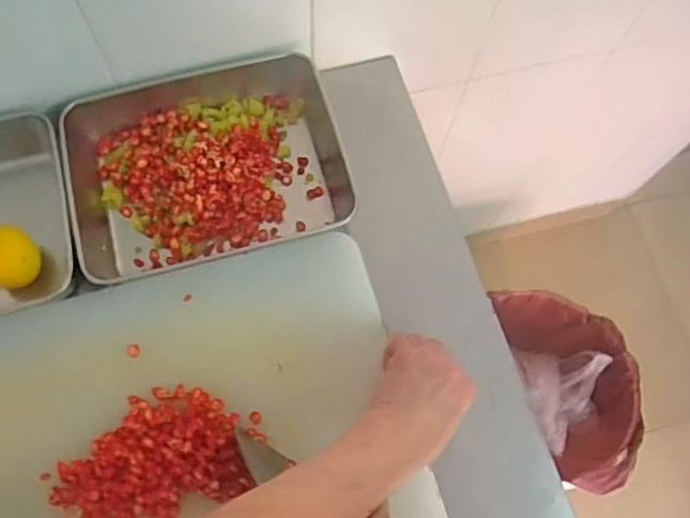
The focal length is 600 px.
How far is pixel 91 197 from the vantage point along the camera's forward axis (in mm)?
586

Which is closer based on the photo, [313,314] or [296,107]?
[313,314]

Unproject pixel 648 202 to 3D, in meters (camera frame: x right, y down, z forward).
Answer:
(0.753, -0.139, 1.547)

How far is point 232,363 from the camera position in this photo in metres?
0.54

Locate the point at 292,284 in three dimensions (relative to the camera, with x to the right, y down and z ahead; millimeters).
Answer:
(-48, 23, 550)

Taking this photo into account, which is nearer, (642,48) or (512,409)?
(512,409)

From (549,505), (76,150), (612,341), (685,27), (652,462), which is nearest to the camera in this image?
(549,505)

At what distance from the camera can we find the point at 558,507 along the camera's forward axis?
0.52 metres

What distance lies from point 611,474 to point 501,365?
49.8 cm

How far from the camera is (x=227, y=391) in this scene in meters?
0.53

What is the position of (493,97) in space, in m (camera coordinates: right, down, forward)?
(0.200, -0.218, 0.829)

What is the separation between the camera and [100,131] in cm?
60.5

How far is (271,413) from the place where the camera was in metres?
0.52

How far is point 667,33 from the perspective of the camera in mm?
775

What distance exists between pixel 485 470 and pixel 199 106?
441 millimetres

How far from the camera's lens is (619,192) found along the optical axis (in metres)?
1.31

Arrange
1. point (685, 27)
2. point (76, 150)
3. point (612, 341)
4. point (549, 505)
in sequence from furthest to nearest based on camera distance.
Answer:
point (612, 341) → point (685, 27) → point (76, 150) → point (549, 505)

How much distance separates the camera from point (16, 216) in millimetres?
581

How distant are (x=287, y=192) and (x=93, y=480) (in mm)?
316

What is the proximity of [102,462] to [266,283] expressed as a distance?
20.3cm

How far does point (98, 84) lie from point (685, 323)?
1.32 meters

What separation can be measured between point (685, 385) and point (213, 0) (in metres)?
1.27
